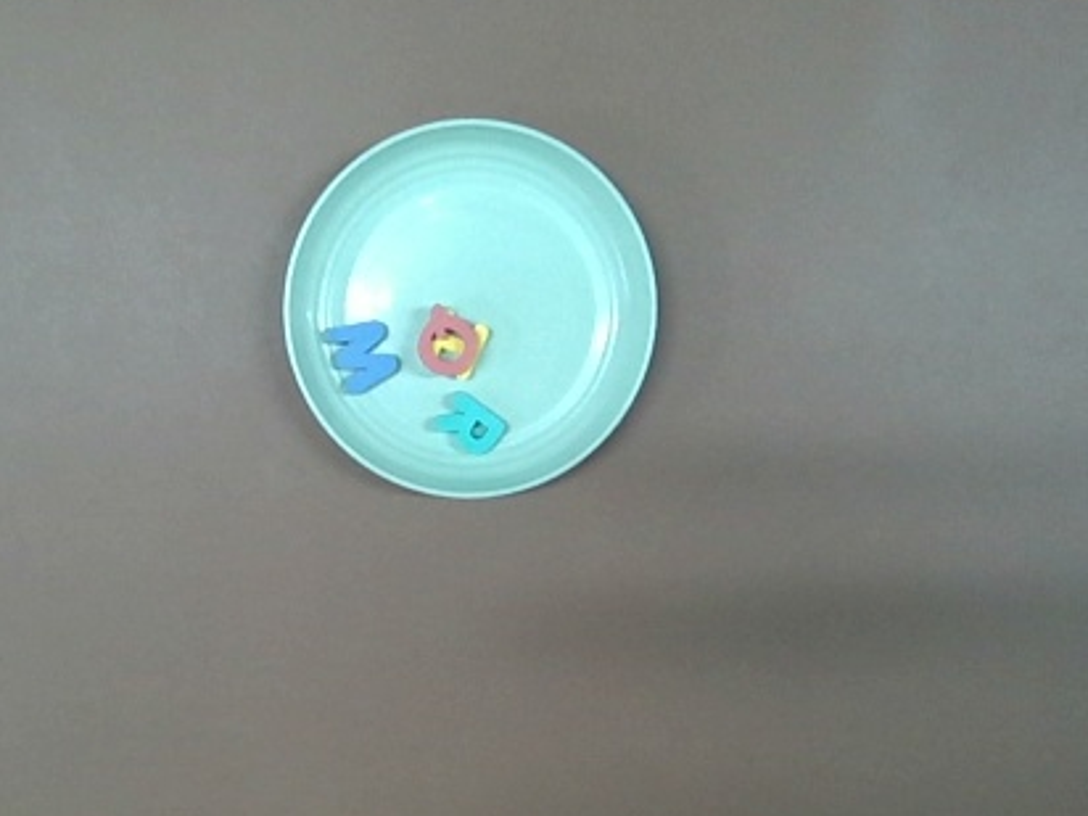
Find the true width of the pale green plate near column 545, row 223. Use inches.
7.9 inches
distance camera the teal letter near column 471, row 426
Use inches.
22.4 inches
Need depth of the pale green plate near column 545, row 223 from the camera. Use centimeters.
55.8 centimeters
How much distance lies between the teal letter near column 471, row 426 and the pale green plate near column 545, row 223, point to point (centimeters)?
11.8 centimeters
